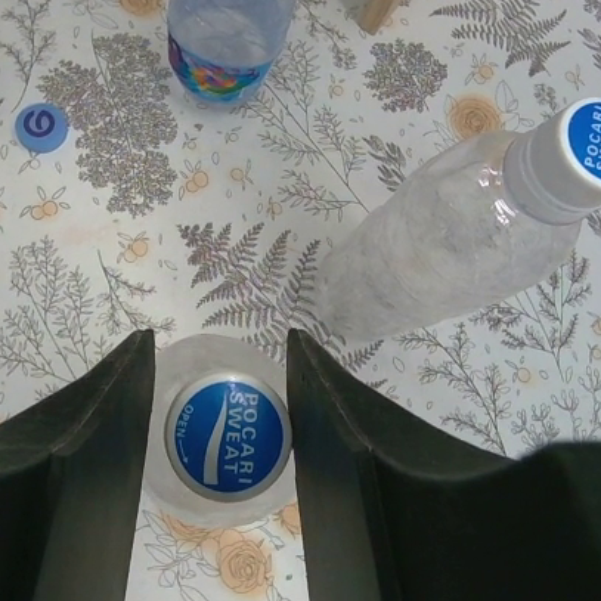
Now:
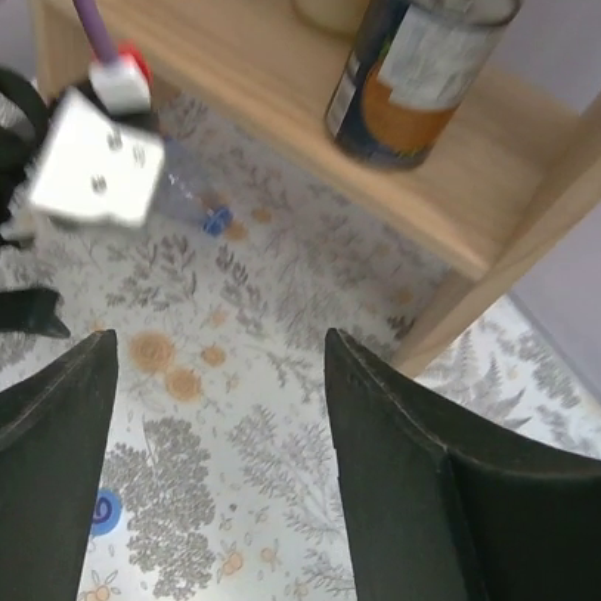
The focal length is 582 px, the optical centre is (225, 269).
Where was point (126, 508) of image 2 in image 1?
[73, 126]
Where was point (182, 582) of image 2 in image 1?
[139, 198]
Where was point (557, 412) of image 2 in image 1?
out of view
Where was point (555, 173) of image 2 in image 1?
out of view
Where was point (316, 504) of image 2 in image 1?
[297, 125]
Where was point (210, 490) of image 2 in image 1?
[172, 109]
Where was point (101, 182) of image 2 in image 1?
out of view
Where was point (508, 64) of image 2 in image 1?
out of view
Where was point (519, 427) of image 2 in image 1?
[553, 52]
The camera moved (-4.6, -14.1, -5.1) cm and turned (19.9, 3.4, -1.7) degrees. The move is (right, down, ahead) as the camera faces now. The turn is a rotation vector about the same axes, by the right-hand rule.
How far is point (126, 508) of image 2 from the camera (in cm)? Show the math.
In image 1: (73, 126)
Lens distortion: small
With the camera's turn undone = (73, 126) rotated by (-19.9, -3.4, 1.7) degrees = (41, 326)
Disparity in y = 326 − 508 = -182 px
Pixels from centre = 326 − 269 = 57 px
Depth = (focal length × move down − pixels from centre × move ahead) ÷ disparity = (582 × (-14.1) − 57 × (-5.1)) ÷ (-182) = (-8206.2 − (-290.7)) ÷ (-182) = -7915.5 ÷ (-182) = 43.5 cm
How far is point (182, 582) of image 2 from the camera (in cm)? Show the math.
In image 1: (139, 198)
Lens distortion: small
With the camera's turn undone = (139, 198) rotated by (-19.9, -3.4, 1.7) degrees = (100, 400)
Disparity in y = 400 − 582 = -182 px
Pixels from centre = 400 − 269 = 131 px
Depth = (focal length × move down − pixels from centre × move ahead) ÷ disparity = (582 × (-14.1) − 131 × (-5.1)) ÷ (-182) = (-8206.2 − (-668.1)) ÷ (-182) = -7538.1 ÷ (-182) = 41.4 cm
